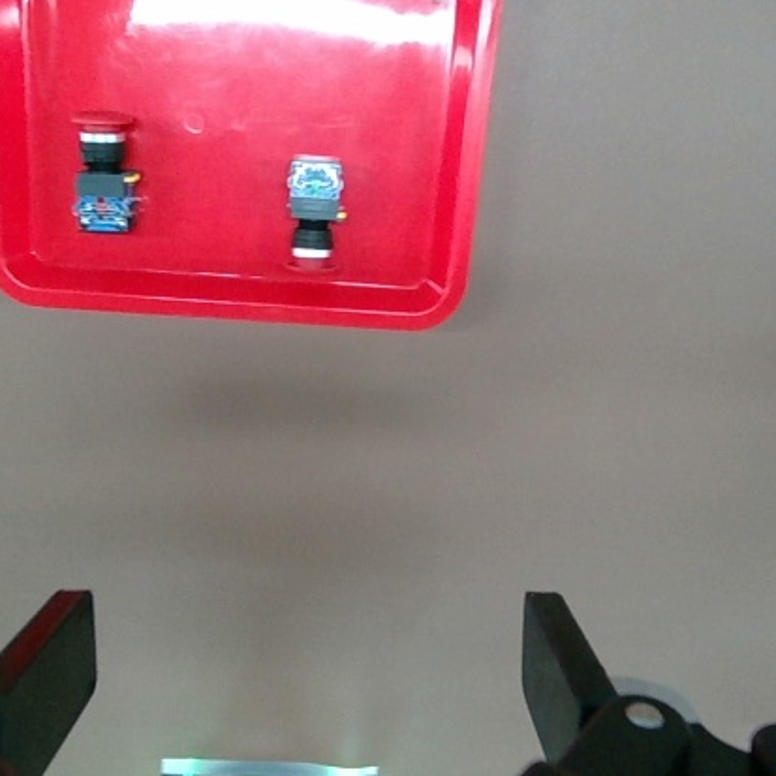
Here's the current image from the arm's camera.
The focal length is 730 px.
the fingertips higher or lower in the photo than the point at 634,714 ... higher
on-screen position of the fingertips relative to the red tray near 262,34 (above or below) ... below
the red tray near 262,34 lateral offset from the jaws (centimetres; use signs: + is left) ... +5.4
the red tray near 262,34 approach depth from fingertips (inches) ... 13.6
